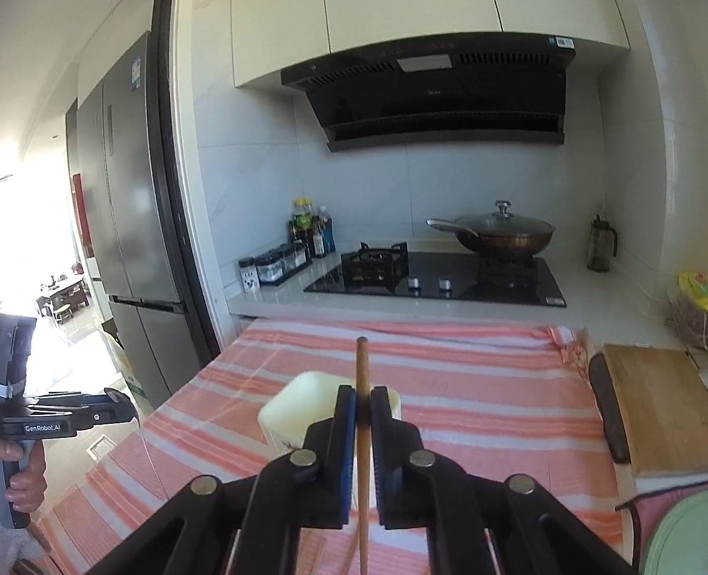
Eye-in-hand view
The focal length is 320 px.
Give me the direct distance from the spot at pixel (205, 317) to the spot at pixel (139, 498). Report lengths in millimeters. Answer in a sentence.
Taking depth into account, the spot at pixel (205, 317) and the spot at pixel (139, 498) are 683 millimeters apart.

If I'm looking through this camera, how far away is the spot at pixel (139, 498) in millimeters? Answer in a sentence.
From the lens, the spot at pixel (139, 498) is about 351 millimeters away.

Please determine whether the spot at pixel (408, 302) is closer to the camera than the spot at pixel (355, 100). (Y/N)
Y

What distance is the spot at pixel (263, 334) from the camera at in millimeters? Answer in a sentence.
The spot at pixel (263, 334) lies at roughly 856 millimeters from the camera.

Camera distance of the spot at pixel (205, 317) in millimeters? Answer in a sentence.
The distance from the camera to the spot at pixel (205, 317) comes out to 976 millimeters.

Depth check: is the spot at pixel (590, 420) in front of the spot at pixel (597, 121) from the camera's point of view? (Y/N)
Y

